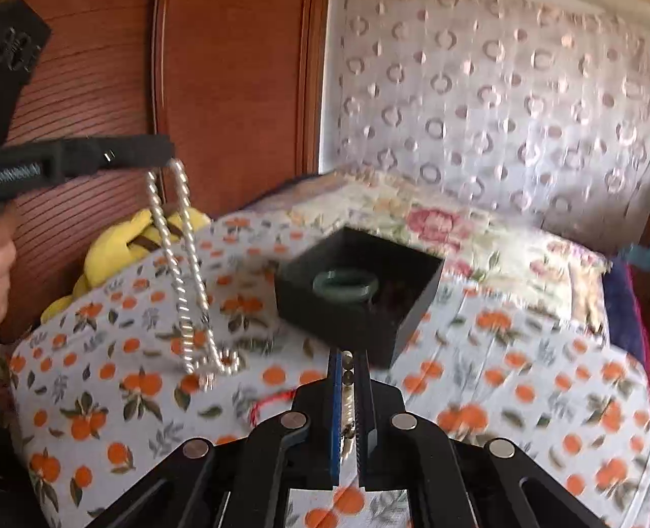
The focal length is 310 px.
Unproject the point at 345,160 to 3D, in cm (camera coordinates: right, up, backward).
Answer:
(14.7, 80.5, -234.4)

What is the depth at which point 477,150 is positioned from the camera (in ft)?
5.799

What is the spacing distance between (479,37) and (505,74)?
0.298 metres

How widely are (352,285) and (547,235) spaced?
46.74 inches

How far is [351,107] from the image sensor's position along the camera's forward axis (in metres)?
2.109

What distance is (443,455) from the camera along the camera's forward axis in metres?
0.061

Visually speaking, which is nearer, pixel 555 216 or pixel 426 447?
pixel 426 447

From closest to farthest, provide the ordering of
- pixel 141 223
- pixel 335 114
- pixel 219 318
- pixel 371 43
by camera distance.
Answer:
pixel 219 318 → pixel 141 223 → pixel 371 43 → pixel 335 114

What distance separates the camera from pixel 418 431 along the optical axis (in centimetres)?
7.1

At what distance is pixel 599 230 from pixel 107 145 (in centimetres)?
229.0

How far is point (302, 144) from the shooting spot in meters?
1.411

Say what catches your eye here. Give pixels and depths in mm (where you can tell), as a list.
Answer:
- thin beaded gold chain (347, 397)
- green bangle (344, 285)
- red cord (283, 396)
- black box (400, 331): 236 mm

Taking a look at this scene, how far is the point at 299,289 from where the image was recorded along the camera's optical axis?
0.891 ft

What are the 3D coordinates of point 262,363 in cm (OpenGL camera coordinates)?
(-5.7, -8.8, -26.8)

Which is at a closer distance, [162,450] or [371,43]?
[162,450]

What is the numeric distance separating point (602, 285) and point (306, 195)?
1206 millimetres

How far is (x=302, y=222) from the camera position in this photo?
1017 mm

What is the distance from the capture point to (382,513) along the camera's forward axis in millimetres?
155
